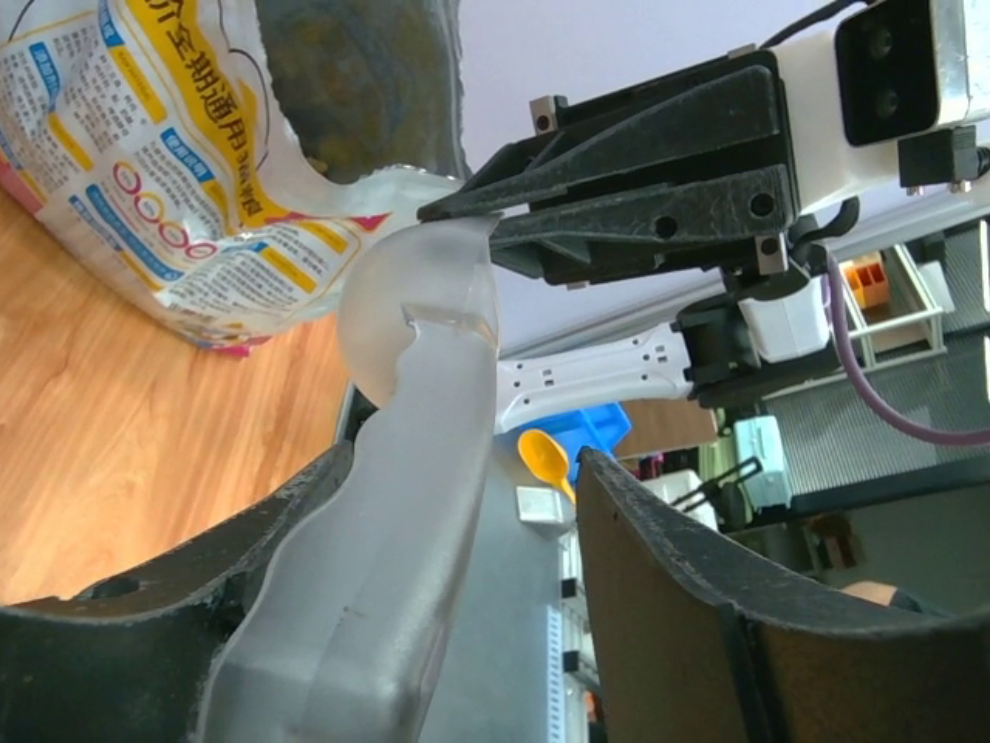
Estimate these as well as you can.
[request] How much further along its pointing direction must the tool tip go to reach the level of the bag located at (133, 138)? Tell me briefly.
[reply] Looks like 237 mm.
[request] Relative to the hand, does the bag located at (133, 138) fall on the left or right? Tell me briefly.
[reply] Left, judging by the image.
